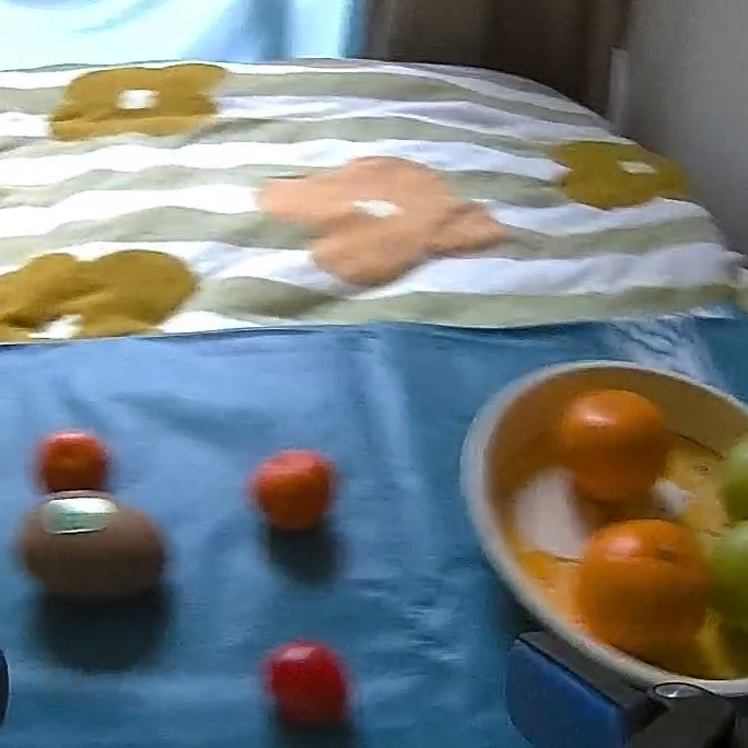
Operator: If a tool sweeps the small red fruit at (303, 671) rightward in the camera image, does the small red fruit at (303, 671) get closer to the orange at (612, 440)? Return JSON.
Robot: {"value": "yes"}
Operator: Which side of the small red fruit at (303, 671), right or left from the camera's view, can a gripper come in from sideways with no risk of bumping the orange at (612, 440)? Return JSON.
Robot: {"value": "left"}
